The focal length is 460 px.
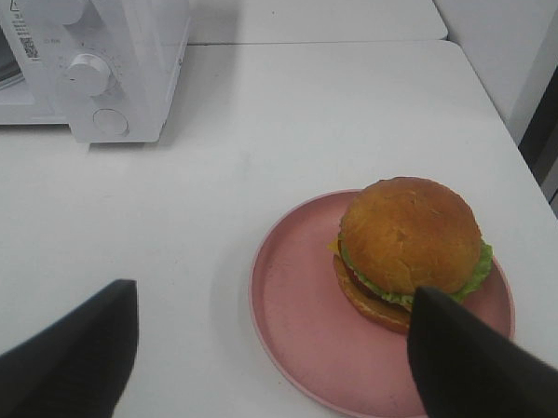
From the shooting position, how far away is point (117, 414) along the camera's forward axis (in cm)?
34.3

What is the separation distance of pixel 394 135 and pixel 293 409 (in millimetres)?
331

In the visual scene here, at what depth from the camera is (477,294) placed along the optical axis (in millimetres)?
388

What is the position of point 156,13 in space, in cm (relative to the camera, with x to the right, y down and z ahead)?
(-13.5, -21.7, 51.4)

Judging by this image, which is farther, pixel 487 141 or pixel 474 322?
pixel 487 141

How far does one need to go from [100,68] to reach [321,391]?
34.5 centimetres

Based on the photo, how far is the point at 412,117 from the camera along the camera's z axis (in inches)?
22.29

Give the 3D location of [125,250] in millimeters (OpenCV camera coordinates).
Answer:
(-144, 39, 440)

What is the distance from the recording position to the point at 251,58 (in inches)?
26.17

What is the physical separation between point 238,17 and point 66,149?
0.367m

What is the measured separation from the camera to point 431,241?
32.2 centimetres

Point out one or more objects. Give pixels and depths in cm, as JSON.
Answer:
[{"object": "pink plate", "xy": [302, 309], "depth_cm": 38.8}, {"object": "burger", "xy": [411, 244], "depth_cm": 32.3}]

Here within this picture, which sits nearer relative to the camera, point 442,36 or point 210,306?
point 210,306

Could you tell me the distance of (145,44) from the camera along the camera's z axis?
47.1 cm

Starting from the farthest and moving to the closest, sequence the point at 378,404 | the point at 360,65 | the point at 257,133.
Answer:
the point at 360,65
the point at 257,133
the point at 378,404

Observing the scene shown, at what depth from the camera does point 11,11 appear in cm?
40.9

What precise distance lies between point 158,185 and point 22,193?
141mm

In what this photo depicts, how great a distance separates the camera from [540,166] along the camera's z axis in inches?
24.11
